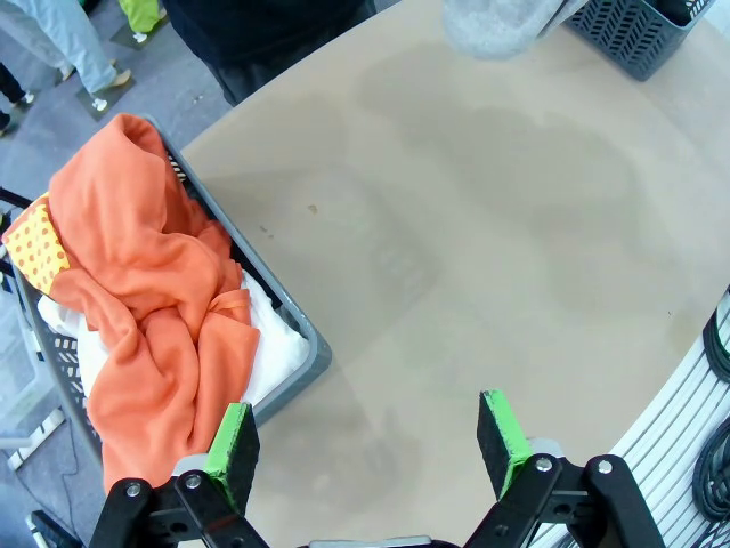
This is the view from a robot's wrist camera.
nearer item, point column 175, row 524 vs point column 347, row 345	point column 175, row 524
viewer distance to point column 82, row 348	30.0 cm
point column 128, row 154 observed depth	26.8 cm
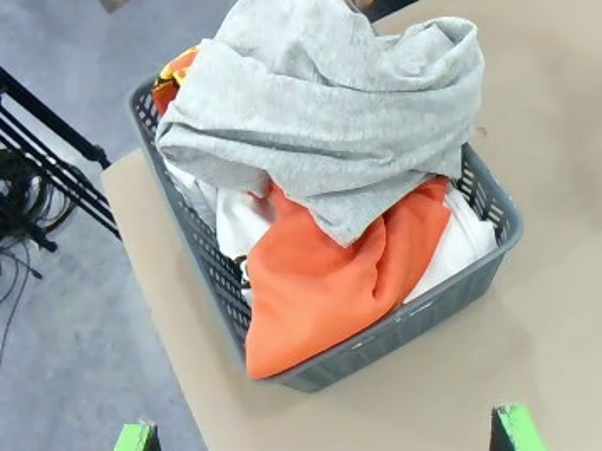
nearer item, point column 342, row 151 vs point column 203, row 243	point column 342, row 151
viewer distance to point column 141, row 351	151.3 cm
point column 540, row 238 observed depth	52.5 cm
